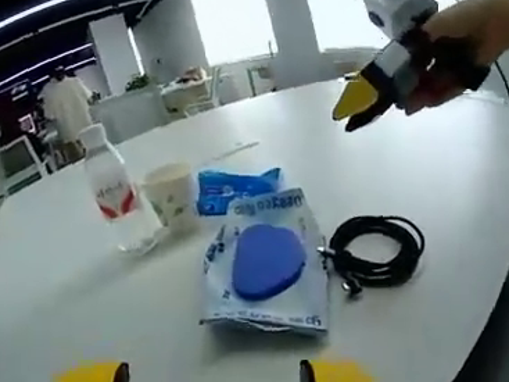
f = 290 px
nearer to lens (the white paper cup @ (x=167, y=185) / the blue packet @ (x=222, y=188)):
the white paper cup
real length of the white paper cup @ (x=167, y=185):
9.7 cm
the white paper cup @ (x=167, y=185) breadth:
5.7 cm
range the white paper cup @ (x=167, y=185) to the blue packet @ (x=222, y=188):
12.0 cm
